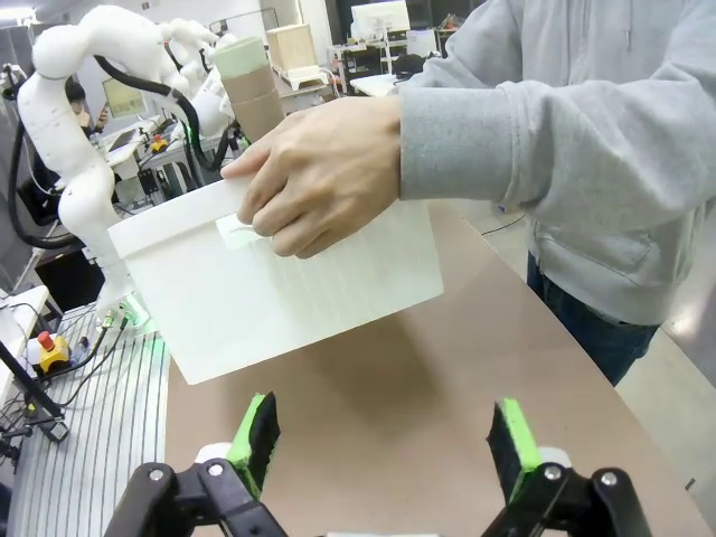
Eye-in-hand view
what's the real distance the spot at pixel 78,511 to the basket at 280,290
64.4 cm

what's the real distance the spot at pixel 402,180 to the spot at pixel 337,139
5.2 cm

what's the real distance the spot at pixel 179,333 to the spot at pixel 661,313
67.0 cm

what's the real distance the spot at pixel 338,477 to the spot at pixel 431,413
14.0 cm

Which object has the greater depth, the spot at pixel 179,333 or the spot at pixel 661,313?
the spot at pixel 661,313

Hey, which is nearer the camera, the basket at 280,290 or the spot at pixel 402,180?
the spot at pixel 402,180

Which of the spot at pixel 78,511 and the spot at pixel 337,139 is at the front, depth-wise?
the spot at pixel 337,139

